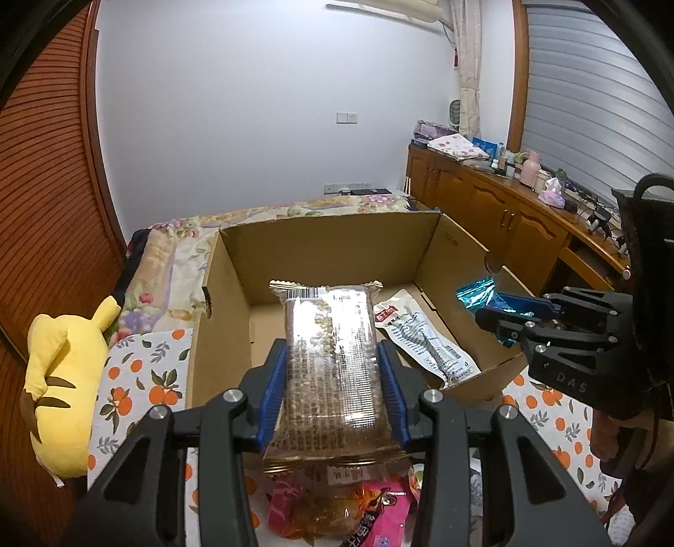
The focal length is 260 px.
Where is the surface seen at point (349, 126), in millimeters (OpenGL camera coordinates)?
(107, 1201, -1774)

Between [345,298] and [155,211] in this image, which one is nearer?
[345,298]

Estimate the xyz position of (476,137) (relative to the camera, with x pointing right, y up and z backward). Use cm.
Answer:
(111.1, 112.4, -159.7)

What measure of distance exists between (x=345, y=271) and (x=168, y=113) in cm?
188.3

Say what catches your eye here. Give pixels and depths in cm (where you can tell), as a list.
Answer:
- yellow plush toy [63,386]
- orange-print cloth [143,378]: 24.3 cm
- open cardboard box [319,248]: 33.1 cm
- pink packet [370,517]
- clear brown cereal-bar packet [328,357]
- white snack packet [425,337]: 30.1 cm

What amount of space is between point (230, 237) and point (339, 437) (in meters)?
0.261

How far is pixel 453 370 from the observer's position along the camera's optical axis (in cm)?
25.9

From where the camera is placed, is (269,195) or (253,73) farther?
(269,195)

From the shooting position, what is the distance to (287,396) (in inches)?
3.95

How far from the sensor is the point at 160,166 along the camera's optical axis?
147.3 cm

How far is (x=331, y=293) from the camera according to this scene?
0.431 feet

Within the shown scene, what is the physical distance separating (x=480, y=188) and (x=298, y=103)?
1391mm

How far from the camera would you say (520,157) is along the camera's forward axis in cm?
127.8

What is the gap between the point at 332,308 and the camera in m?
0.126

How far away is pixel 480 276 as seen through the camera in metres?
0.279

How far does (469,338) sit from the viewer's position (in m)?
0.294

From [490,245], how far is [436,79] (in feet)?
5.059

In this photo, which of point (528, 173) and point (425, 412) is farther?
point (528, 173)
